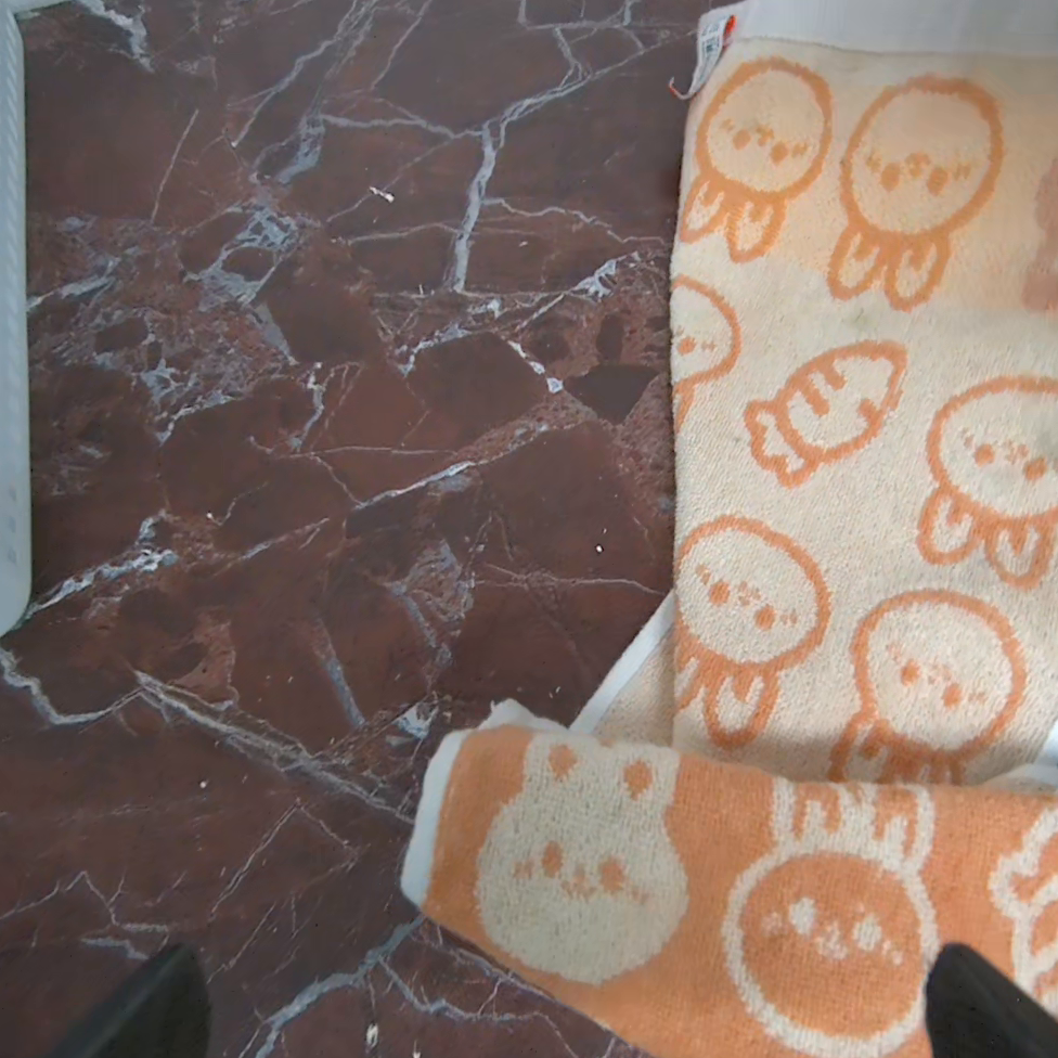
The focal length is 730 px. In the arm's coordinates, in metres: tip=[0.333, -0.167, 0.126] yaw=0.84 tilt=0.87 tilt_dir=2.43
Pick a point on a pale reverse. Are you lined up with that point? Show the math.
Pale reverse: pixel (915, 435)
Going straight down, the gripper lands at: (571, 956)
Gap right in the picture: about 0.117 m
Gap up in the picture: about 0.144 m
Picture right, in the arm's axes = (cos(yaw), sin(yaw)) = (cos(0.84), sin(0.84)) = (0.667, 0.745)
Picture up, in the arm's axes = (-sin(yaw), cos(yaw)) = (-0.745, 0.667)
Move = gap right * picture right + gap up * picture up = 0.117 * (0.667, 0.745) + 0.144 * (-0.745, 0.667) = (-0.029, 0.183) m
Target = tip + move = (0.333, -0.167) + (-0.029, 0.183) = (0.304, 0.016) m
Length of the move = sqrt((-0.029)^2 + 0.183^2) = 0.185 m
Lined up (within 0.02 m)? 0.185 >= 0.02, so no
